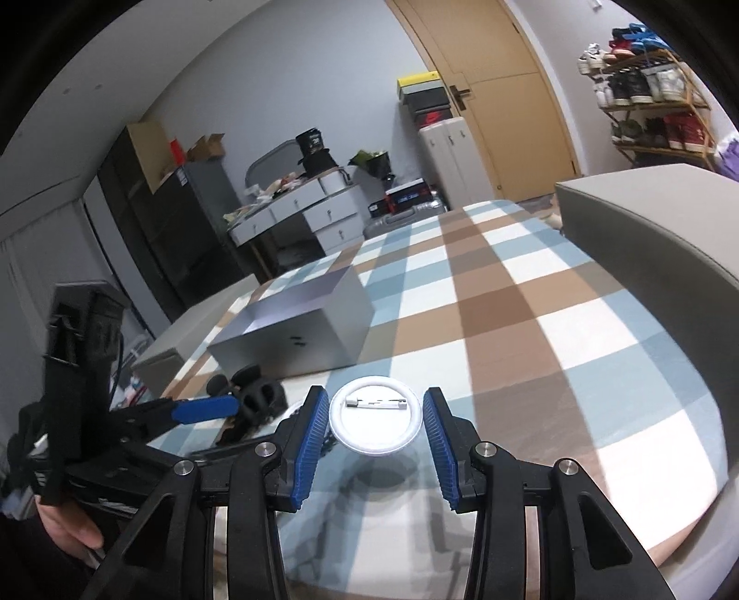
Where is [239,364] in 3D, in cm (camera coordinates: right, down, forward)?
(-16.1, 5.1, 30.2)

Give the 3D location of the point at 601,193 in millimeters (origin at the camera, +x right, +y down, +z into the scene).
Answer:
(273, -155, 240)

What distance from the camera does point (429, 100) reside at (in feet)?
4.338

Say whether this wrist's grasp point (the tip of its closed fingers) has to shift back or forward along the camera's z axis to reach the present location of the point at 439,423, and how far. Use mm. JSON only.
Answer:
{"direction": "back", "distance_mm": 34}

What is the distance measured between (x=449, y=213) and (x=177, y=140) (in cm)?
288.1

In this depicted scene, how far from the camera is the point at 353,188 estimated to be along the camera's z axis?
1.753 m

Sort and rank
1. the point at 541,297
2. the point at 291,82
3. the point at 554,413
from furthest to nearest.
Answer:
1. the point at 291,82
2. the point at 541,297
3. the point at 554,413

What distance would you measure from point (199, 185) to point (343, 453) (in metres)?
2.322

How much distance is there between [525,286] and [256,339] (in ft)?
0.902

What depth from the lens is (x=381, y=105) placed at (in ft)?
5.452

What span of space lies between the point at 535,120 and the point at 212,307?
239.6 centimetres

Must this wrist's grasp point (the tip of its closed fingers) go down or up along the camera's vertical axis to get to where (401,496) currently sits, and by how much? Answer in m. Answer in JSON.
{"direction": "down", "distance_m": 0.060}

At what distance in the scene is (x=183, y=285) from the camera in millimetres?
2190

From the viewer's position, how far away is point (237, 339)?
0.279m

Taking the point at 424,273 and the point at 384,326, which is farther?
the point at 424,273

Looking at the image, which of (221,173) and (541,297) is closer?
(541,297)

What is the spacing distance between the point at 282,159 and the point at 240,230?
662mm

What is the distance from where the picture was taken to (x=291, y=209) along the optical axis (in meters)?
1.712

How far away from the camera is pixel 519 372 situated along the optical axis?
0.172 metres

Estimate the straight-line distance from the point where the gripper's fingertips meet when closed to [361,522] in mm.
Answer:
75

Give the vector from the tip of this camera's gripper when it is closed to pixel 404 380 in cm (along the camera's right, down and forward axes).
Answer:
(2.0, 1.0, 8.9)

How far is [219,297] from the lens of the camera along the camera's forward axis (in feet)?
2.459

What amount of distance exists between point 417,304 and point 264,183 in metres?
2.245

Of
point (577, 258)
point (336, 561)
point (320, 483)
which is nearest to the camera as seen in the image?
point (336, 561)

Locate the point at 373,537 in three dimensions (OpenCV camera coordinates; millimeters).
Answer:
(-2, 114, 118)

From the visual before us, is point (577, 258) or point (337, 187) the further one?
point (337, 187)

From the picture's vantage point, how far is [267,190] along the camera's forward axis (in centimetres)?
178.2
